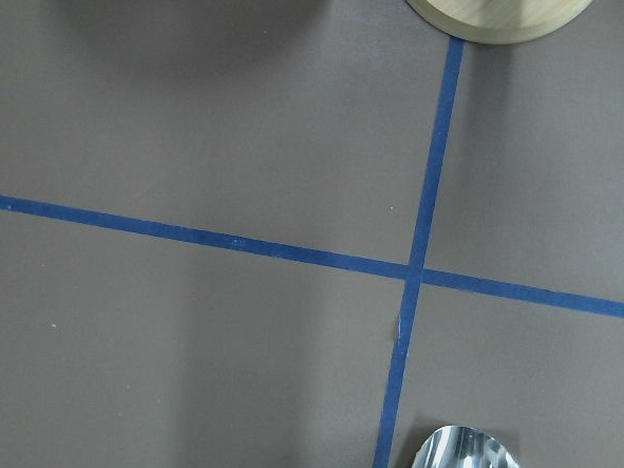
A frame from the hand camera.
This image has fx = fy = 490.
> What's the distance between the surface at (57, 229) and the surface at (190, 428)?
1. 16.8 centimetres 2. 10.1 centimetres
1. 16.8 centimetres
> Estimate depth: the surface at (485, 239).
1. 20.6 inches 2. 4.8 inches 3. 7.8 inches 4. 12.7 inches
4. 12.7 inches
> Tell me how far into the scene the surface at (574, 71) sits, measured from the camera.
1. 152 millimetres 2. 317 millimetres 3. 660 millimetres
2. 317 millimetres
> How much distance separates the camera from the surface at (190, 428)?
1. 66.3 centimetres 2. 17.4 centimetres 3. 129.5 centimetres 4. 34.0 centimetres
4. 34.0 centimetres
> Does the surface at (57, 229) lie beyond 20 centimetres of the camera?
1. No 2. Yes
2. Yes
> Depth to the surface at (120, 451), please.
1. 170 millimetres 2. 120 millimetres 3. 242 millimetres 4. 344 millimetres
4. 344 millimetres
